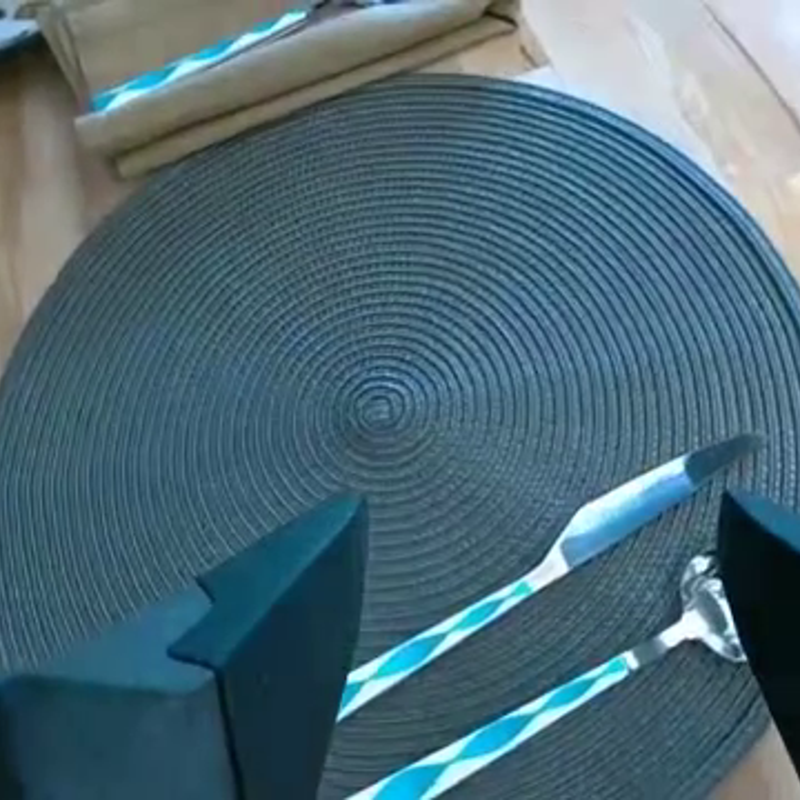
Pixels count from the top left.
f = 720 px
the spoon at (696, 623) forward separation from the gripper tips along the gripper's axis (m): 0.121
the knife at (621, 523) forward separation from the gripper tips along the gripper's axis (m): 0.150
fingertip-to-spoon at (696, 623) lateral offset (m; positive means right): +0.067
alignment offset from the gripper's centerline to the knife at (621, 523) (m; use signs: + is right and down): (+0.042, +0.087)
